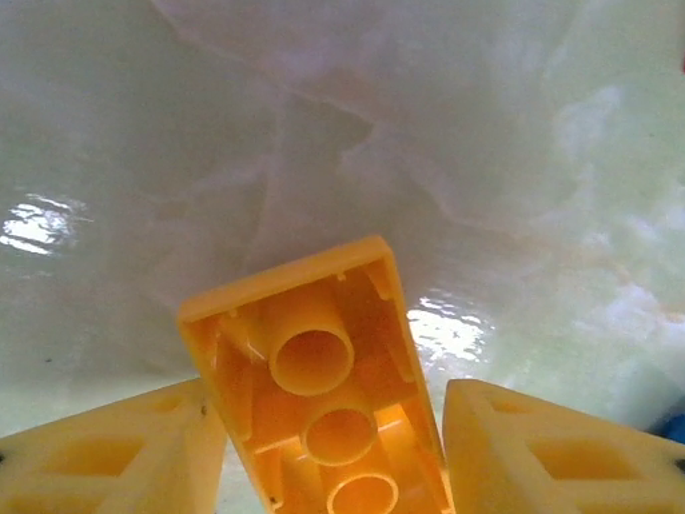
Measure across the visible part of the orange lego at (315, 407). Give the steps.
Actual span ≈ 3.2 cm
Edges: (229, 431), (423, 379)
Apparent span = sqrt((423 - 229)^2 + (431 - 379)^2) = 201 px
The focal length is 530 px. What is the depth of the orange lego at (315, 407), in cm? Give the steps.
Depth = focal length * actual span / apparent span = 530 * 3.2 / 201 = 8.4 cm
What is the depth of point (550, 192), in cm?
10.1
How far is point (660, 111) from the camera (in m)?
0.099
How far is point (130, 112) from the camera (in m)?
0.083
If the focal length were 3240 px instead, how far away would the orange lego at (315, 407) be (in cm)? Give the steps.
Depth = focal length * actual span / apparent span = 3240 * 3.2 / 201 = 51.6 cm
